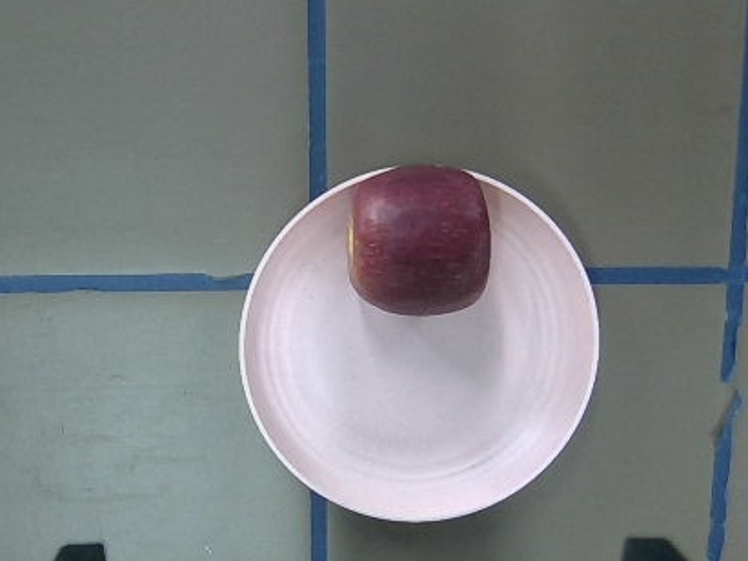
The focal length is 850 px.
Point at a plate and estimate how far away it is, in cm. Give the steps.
Position in the image: (414, 419)
Edge pixels: (241, 346), (597, 346)
Apparent size = 597 - 241 = 356 px
True size ~ 19.6 cm
Distance from the camera = focal length * true size / apparent size = 850 * 19.6 / 356 = 46.8 cm
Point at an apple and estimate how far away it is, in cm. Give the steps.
Position in the image: (421, 234)
Edge pixels: (419, 166), (419, 314)
Apparent size = 314 - 166 = 148 px
True size ~ 7.3 cm
Distance from the camera = focal length * true size / apparent size = 850 * 7.3 / 148 = 41.9 cm
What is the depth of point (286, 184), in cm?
48.0
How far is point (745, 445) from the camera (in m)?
0.50
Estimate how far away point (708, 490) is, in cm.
50.9
